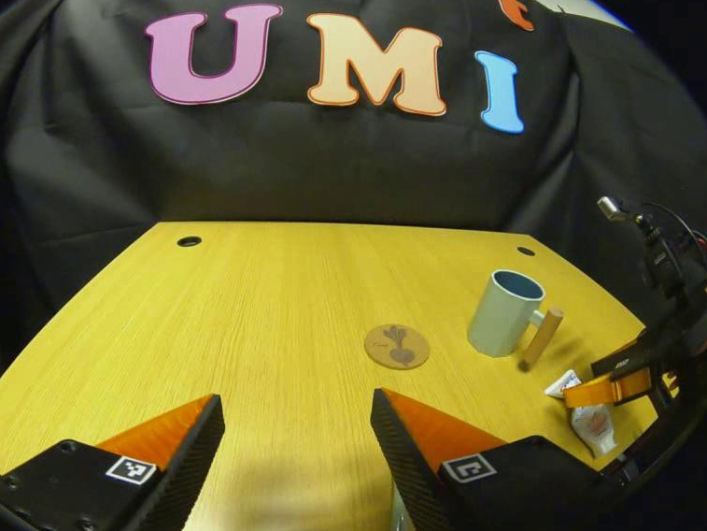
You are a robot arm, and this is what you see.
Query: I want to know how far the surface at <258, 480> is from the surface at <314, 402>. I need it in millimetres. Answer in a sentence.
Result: The real-world distance between the surface at <258, 480> and the surface at <314, 402> is approximately 102 mm.
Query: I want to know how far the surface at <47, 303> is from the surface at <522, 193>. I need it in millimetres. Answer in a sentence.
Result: The real-world distance between the surface at <47, 303> and the surface at <522, 193> is approximately 1521 mm.
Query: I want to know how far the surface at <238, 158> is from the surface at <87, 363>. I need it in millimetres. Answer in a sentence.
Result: The real-world distance between the surface at <238, 158> and the surface at <87, 363> is approximately 557 mm.
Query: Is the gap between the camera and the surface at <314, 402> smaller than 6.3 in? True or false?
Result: false
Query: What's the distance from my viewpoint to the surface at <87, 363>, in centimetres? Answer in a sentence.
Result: From the lens, the surface at <87, 363> is about 22.2 cm away.
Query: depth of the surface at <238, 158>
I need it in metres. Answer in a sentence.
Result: The distance from the camera to the surface at <238, 158> is 0.599 m.
